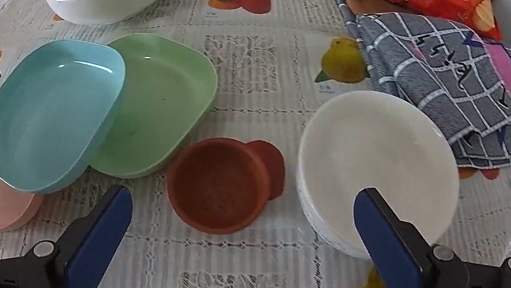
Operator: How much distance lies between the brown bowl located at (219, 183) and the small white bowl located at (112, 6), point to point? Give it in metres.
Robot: 0.234
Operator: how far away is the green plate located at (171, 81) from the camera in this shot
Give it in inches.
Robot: 11.4
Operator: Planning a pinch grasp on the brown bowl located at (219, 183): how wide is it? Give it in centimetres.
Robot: 7.0
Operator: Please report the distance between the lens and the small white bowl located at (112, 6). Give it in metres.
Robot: 0.301
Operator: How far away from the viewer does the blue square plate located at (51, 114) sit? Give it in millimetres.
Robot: 229
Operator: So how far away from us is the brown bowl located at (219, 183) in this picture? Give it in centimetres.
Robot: 21.4
